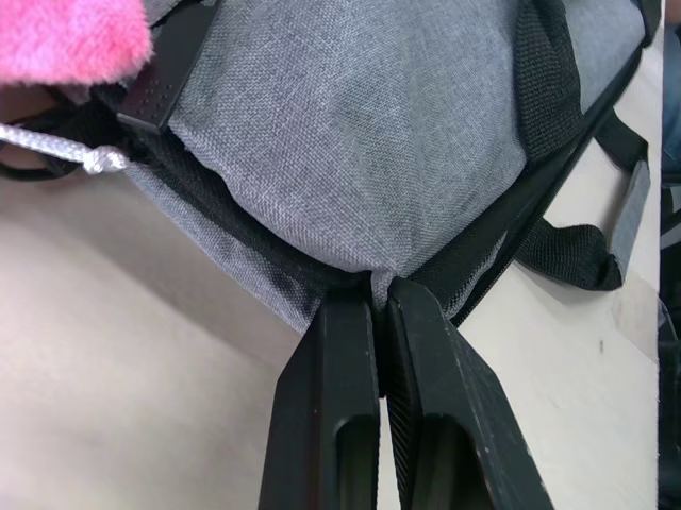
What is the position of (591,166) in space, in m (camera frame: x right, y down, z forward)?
(0.139, -0.048, 0.230)

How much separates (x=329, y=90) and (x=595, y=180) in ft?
0.66

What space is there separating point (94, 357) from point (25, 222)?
0.125ft

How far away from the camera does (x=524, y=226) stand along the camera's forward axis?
158 mm

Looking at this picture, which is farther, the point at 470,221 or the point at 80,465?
the point at 470,221

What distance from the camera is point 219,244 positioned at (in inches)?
3.89

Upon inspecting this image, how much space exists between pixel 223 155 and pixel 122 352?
5.8 centimetres

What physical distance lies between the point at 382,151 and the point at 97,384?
8.4cm

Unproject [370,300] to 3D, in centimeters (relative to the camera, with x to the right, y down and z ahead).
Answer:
(0.6, 0.9, 7.8)

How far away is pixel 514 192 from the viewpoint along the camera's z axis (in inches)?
5.70

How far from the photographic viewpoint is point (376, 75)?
0.291 ft

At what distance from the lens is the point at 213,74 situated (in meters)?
0.08

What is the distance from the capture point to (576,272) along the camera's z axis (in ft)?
0.57

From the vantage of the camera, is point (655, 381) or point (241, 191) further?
point (655, 381)

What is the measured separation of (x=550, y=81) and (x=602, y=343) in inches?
4.44

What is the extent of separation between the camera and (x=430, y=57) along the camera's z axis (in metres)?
0.10

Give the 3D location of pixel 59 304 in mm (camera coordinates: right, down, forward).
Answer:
(-68, 12, 100)

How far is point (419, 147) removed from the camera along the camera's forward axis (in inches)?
3.84

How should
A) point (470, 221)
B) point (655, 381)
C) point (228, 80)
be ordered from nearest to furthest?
point (228, 80) → point (470, 221) → point (655, 381)

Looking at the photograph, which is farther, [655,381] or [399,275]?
[655,381]

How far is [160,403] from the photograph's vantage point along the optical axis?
0.10 metres

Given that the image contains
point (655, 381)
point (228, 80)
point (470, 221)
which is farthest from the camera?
point (655, 381)

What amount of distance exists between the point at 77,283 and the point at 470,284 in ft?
0.35
